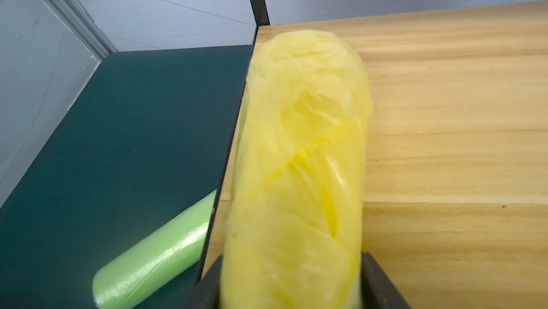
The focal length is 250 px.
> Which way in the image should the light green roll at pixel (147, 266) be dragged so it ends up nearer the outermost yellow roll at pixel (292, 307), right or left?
right
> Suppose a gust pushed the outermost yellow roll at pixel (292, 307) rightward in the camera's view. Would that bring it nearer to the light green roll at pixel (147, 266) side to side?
no
